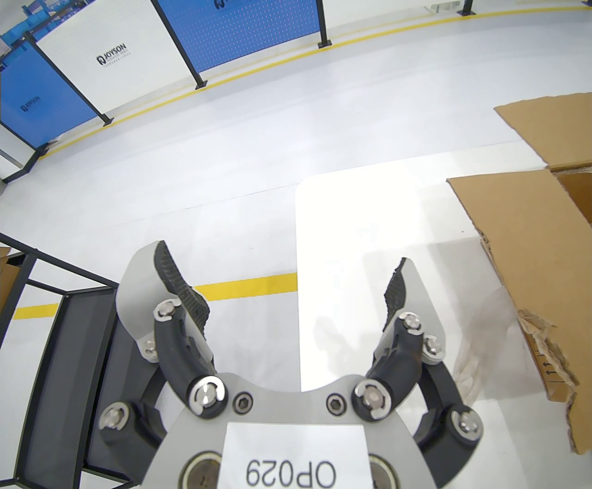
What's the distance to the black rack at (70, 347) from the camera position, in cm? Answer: 81.6 cm
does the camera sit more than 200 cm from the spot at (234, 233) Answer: nope
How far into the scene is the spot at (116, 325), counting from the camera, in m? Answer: 0.807 m
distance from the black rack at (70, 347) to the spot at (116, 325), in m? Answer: 0.235 m
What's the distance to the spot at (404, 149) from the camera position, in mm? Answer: 1296 mm
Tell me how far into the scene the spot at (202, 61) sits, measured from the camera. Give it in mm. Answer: 2236 mm
